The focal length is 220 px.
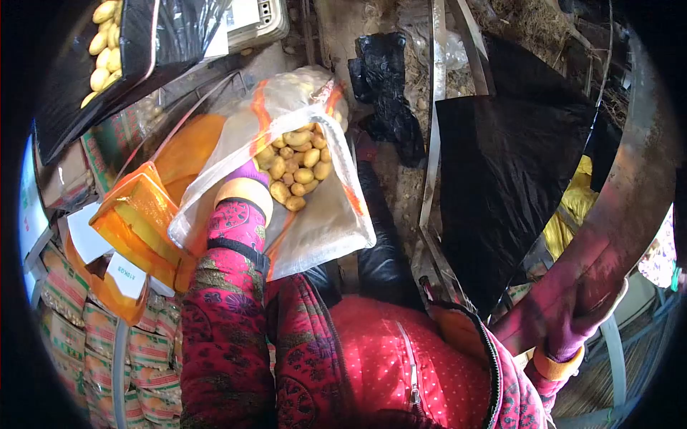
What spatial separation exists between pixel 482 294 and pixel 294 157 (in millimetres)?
564

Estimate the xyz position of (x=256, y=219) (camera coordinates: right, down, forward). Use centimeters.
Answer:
(-15.0, 0.2, 31.5)

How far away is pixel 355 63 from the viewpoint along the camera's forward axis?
619 mm

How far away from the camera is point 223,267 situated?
9.28 inches

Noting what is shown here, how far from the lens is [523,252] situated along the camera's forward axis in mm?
300

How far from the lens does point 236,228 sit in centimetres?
28.1

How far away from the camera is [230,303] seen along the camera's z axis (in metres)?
0.214

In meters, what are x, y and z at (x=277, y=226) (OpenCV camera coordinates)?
(-0.184, 0.020, 0.502)

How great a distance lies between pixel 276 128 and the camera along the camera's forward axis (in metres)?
0.208

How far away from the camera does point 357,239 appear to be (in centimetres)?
30.0

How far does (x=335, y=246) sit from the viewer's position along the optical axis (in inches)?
12.43

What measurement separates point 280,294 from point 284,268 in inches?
2.78

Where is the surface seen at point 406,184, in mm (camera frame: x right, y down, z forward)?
(250, -163, 1047)

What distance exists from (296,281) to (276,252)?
7.2cm

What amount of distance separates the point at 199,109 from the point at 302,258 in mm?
767

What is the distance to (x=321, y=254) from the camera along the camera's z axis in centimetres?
32.8
